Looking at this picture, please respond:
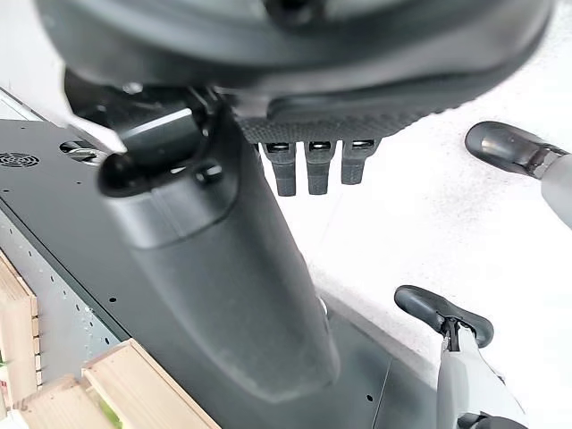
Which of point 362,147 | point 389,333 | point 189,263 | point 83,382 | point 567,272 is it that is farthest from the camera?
point 389,333

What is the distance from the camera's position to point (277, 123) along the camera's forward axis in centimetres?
6.9

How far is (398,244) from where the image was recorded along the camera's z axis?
0.593 m

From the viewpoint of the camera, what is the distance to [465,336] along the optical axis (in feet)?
1.647

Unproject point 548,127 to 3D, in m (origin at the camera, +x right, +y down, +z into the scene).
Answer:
(0.442, -0.160, 0.443)

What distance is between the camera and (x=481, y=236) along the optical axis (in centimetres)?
52.2

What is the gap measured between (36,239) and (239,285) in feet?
2.343

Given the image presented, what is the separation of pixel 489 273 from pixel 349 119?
0.615 m

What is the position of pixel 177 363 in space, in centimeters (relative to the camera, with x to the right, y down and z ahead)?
(-15.8, 20.8, 40.0)

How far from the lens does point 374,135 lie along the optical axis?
0.088m

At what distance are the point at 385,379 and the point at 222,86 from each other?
2.041 ft

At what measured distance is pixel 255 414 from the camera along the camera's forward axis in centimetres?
37.1

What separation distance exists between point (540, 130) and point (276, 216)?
1.974 ft

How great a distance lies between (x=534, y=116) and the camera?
45.0 cm

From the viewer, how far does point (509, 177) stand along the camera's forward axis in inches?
19.05

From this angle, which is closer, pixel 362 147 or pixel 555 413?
pixel 362 147

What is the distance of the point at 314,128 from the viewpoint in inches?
3.00

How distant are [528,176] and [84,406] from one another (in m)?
0.751

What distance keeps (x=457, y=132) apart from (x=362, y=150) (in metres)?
0.478

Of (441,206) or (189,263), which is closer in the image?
(189,263)

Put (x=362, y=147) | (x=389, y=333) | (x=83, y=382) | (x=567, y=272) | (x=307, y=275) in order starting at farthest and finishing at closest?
(x=389, y=333)
(x=567, y=272)
(x=83, y=382)
(x=362, y=147)
(x=307, y=275)

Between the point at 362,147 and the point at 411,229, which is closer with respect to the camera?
the point at 362,147

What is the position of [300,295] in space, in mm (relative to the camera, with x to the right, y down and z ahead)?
(4, 18, 68)
